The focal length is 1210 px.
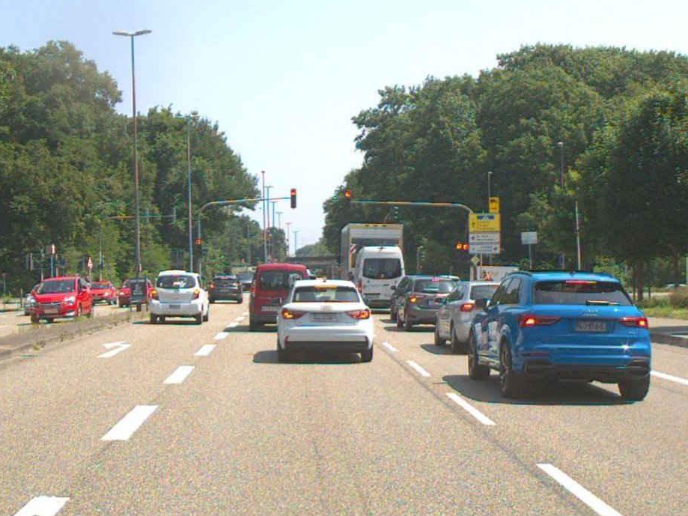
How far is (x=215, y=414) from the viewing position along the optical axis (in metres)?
13.4

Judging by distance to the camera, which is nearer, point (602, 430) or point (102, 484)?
point (102, 484)

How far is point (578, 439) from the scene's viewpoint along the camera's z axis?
1168cm

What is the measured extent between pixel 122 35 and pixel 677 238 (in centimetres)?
2239

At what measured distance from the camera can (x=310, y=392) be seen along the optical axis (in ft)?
53.2

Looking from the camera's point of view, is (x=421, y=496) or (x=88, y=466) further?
(x=88, y=466)

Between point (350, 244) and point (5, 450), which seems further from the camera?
point (350, 244)

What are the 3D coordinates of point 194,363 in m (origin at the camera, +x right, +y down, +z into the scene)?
(-2.61, 1.76, 20.95)

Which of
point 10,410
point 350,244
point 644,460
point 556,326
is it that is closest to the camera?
point 644,460

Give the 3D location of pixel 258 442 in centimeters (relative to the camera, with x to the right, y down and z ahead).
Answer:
(-78, 162, 1104)

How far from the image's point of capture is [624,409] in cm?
1439

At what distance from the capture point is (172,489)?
8.81 meters

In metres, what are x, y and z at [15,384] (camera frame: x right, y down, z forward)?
(-4.58, 1.68, 16.66)

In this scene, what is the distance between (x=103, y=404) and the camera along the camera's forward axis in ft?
47.4

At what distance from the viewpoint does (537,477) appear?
9.47 metres

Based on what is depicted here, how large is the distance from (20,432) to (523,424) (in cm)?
522

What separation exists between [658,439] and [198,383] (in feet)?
24.4

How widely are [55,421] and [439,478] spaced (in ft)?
16.3

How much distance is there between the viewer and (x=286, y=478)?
30.3ft

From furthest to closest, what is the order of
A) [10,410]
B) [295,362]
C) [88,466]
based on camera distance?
[295,362] > [10,410] > [88,466]

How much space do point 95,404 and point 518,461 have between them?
6119 millimetres

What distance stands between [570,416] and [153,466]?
5.67m

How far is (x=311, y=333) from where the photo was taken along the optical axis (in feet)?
68.8
